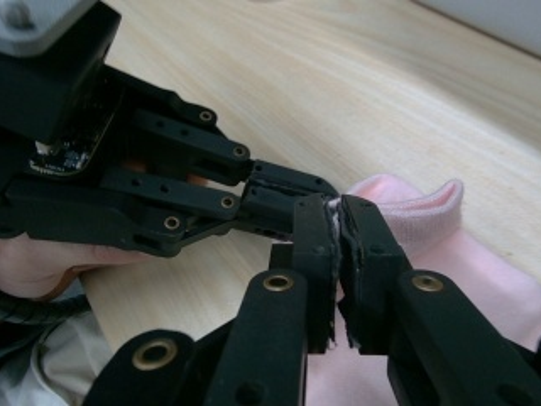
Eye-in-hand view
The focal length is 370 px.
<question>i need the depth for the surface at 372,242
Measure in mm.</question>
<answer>78 mm</answer>
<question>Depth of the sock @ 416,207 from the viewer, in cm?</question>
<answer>12.4 cm</answer>
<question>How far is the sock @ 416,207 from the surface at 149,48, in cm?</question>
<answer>26.3 cm</answer>
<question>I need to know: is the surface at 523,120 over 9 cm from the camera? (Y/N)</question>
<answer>Y</answer>
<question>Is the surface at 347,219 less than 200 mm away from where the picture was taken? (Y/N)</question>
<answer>Y</answer>
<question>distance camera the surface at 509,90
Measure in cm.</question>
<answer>16.8 cm</answer>
